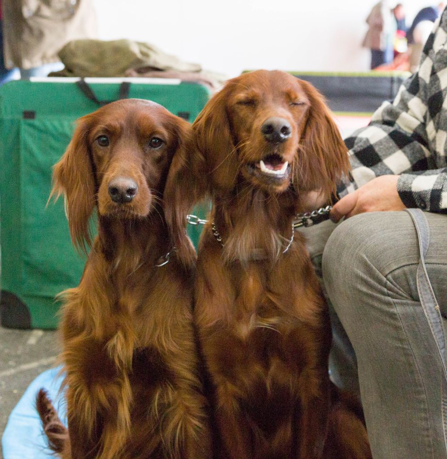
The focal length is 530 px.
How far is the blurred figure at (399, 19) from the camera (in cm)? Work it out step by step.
Edge pixels: (398, 3), (404, 33)
True size ~ 33.3 cm
Apparent size = sqrt((404 - 398)**2 + (33 - 3)**2) = 31 px
Depth = focal length * true size / apparent size = 530 * 33.3 / 31 = 569.3 cm
